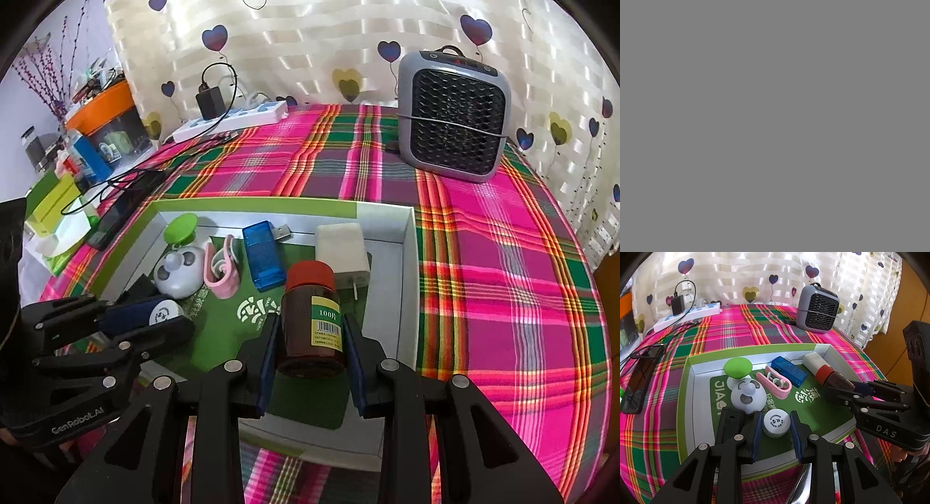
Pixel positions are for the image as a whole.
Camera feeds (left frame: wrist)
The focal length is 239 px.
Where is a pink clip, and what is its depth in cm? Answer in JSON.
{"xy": [221, 271], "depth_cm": 15.8}
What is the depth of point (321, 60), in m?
0.336
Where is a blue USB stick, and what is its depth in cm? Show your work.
Location: (265, 257)
Edge pixels: (248, 261), (279, 252)
Size in pixels = sqrt((279 - 248)**2 + (261 - 252)**2) = 32 px
Actual size ~ 2.1 cm
Depth = focal length * actual size / size in pixels = 239 * 2.1 / 32 = 15.7 cm
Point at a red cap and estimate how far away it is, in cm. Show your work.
Location: (311, 276)
Edge pixels: (287, 276), (334, 274)
Size in pixels = sqrt((334 - 287)**2 + (276 - 274)**2) = 47 px
Actual size ~ 2.5 cm
Depth = focal length * actual size / size in pixels = 239 * 2.5 / 47 = 12.7 cm
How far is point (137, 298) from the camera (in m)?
0.145
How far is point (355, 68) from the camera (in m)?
0.336
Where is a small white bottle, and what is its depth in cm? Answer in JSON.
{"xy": [164, 313], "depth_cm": 13.3}
